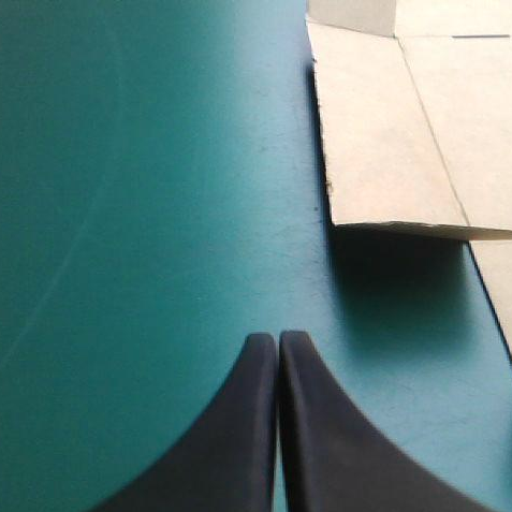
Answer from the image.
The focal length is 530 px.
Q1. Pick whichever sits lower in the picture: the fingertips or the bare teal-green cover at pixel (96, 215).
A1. The fingertips are lower in the picture.

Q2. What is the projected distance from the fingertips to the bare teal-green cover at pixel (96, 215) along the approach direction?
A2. Something like 24.9 centimeters.

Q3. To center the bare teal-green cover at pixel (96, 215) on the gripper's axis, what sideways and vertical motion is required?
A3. The gripper should go 12.2 centimeters to the left and 4.9 centimeters down.

